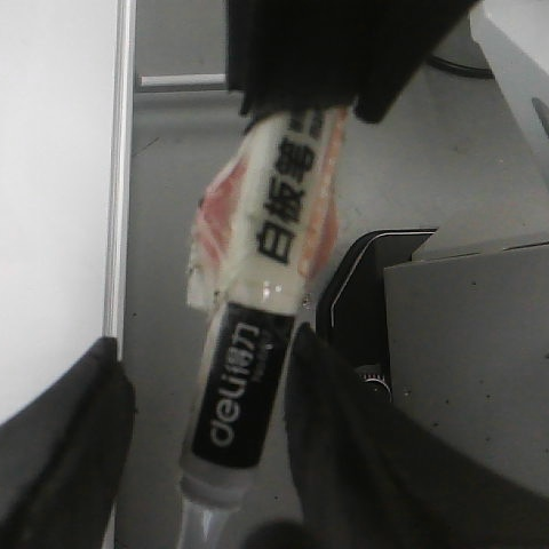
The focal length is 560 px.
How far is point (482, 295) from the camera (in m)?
0.608
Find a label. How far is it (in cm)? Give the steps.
Position in the image: (249, 353)
Edge pixels: (222, 464), (260, 311)
Span in the image = √((260 − 222)² + (464 − 311)²) = 158 px
Actual span ≈ 2.8 cm
Distance from the camera = focal length × actual span ÷ span in the image = 560 × 2.8 ÷ 158 = 9.9 cm
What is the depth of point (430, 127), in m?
1.116
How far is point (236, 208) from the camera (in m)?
0.105
